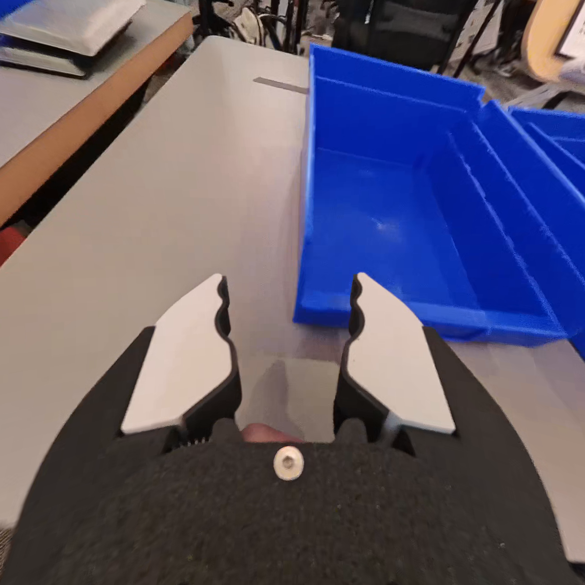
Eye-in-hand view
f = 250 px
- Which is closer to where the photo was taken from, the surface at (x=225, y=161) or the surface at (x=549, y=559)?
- The surface at (x=549, y=559).
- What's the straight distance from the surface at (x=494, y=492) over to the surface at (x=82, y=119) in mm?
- 426 mm.
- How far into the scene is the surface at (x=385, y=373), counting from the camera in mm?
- 72 mm.
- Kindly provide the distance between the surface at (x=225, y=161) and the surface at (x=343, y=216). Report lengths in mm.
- 162 mm.
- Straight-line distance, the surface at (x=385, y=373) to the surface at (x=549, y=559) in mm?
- 40 mm.
